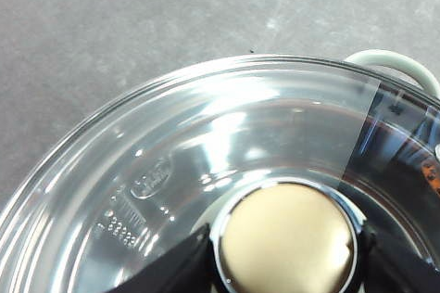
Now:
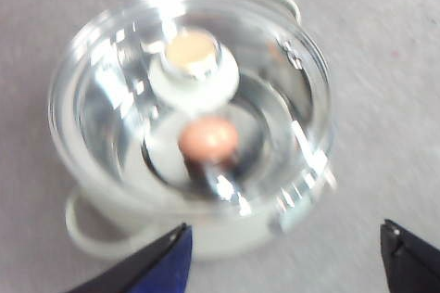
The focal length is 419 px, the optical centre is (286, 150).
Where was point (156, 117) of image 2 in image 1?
hidden
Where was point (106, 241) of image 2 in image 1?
out of view
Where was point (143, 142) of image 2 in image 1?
out of view
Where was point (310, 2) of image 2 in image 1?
[398, 43]
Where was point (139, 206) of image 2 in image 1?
out of view
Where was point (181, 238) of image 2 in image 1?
on the gripper
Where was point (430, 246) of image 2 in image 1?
on the gripper
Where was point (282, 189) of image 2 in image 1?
out of view
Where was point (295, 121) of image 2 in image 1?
hidden
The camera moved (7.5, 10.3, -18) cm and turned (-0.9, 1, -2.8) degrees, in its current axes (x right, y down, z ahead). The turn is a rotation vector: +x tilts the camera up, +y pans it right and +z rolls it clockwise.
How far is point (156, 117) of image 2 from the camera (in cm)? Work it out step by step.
Match in image 1: hidden, so can't triangulate
Depth ≈ 47.2 cm
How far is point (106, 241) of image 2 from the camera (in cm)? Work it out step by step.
Match in image 1: out of view, so can't triangulate
Depth ≈ 43.7 cm
